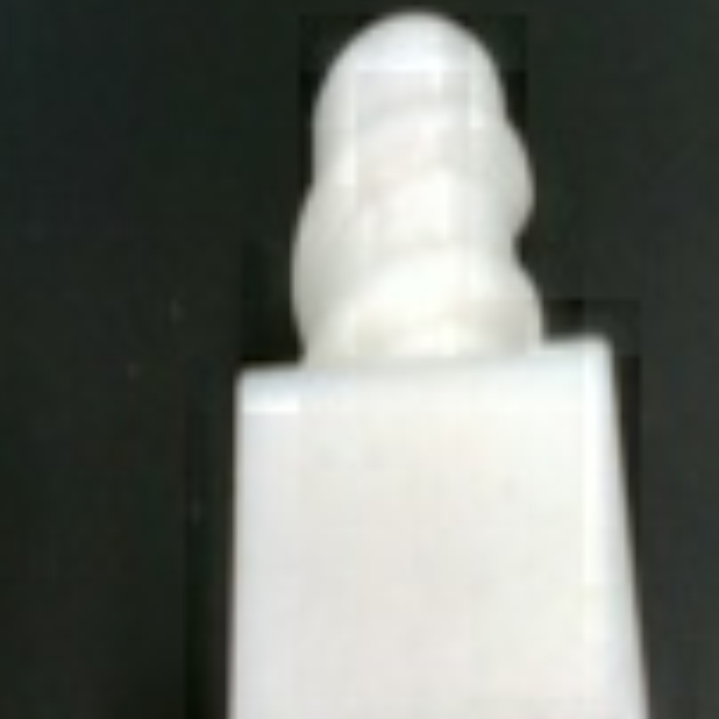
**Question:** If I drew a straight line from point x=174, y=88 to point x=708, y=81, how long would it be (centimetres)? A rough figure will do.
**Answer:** That's roughly 6 centimetres.

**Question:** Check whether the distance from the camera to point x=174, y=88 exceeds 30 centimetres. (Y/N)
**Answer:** N

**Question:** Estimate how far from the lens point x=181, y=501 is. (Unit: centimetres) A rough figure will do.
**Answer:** I'd estimate 12 centimetres.

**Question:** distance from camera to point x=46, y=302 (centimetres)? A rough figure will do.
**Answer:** Maybe 13 centimetres.

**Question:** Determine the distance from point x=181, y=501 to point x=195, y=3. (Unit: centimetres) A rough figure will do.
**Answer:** 4 centimetres

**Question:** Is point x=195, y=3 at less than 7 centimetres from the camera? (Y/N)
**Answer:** N

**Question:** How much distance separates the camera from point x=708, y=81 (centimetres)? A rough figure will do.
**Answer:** Point x=708, y=81 sits about 13 centimetres away.

